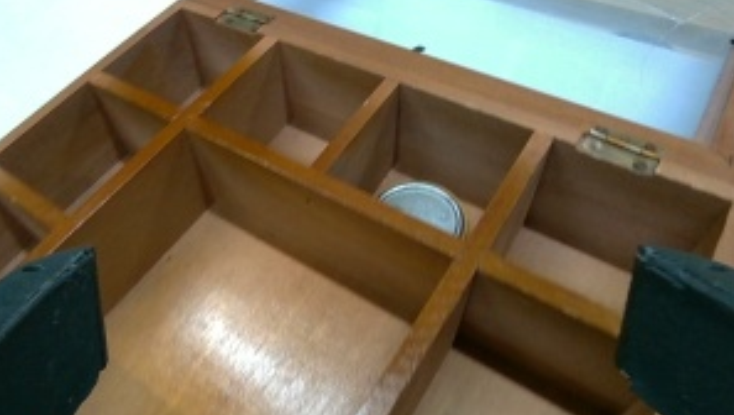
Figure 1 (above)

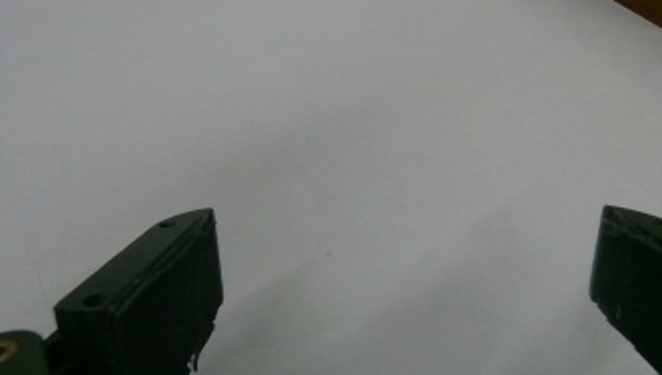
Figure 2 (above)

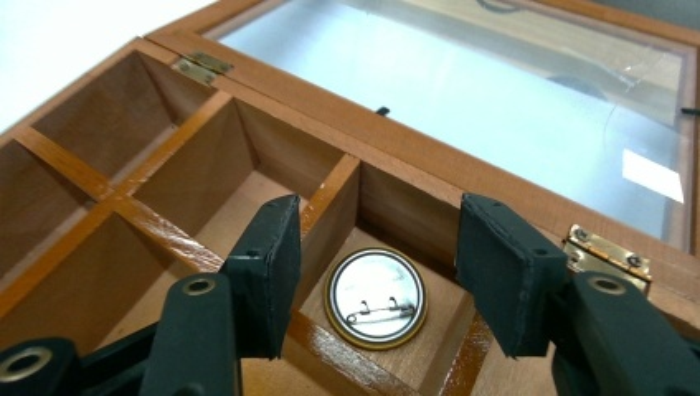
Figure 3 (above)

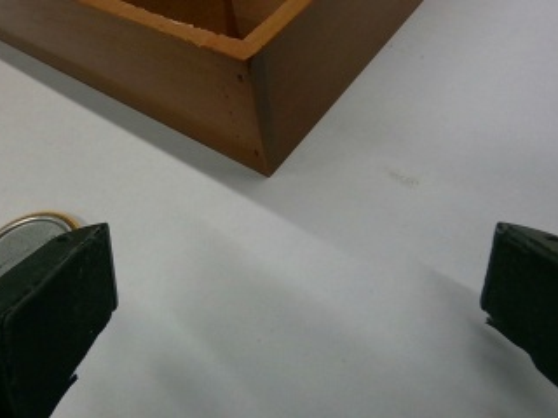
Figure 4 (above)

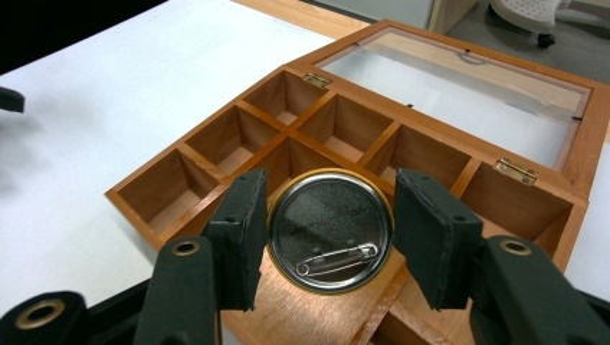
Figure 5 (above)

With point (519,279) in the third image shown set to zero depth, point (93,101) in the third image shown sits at 94 mm.
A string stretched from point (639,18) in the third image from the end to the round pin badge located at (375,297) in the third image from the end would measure 234 mm.
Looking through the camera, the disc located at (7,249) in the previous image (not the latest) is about 129 mm away.
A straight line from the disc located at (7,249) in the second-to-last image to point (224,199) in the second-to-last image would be 79 mm long.
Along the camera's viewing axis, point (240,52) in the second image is 177 mm out.
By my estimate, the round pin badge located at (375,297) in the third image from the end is 147 mm from the camera.
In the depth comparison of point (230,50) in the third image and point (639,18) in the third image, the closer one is point (230,50) in the third image.
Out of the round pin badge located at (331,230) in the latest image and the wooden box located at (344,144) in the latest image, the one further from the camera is the wooden box.
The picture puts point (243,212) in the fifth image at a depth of 74 mm.
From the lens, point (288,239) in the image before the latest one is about 124 mm away.
